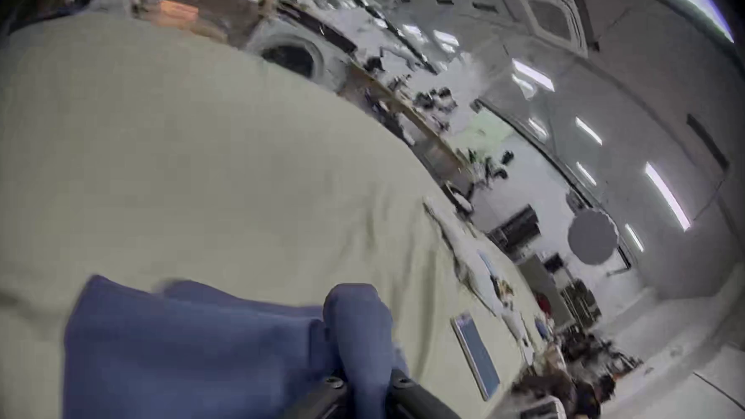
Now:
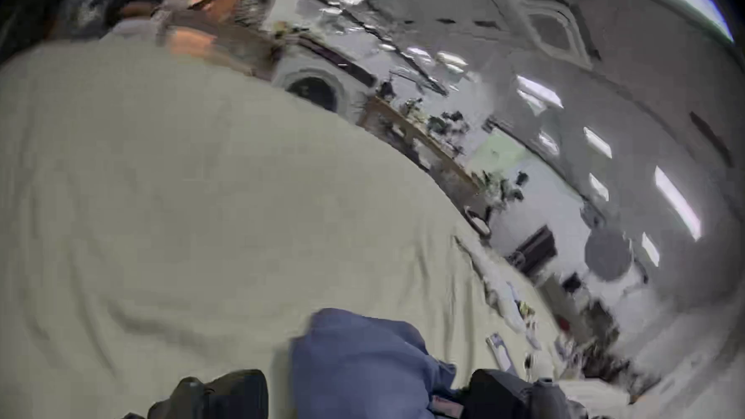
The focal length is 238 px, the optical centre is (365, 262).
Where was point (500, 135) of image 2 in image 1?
[488, 115]
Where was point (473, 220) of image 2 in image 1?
[454, 196]
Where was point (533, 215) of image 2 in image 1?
[517, 195]
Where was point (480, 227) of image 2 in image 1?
[461, 203]
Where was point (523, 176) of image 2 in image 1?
[509, 156]
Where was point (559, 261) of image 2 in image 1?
[541, 241]
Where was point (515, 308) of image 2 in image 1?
[491, 285]
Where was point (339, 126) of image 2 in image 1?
[302, 84]
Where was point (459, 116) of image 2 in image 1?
[447, 93]
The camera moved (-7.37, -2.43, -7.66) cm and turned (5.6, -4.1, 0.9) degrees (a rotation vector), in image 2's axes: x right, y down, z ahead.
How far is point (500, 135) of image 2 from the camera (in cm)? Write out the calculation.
Match in image 1: (488, 115)
Lens distortion: too large to triangulate
Depth ≈ 447.7 cm
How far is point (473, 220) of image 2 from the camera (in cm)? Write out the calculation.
Match in image 1: (454, 196)
Lens distortion: too large to triangulate
Depth ≈ 380.7 cm
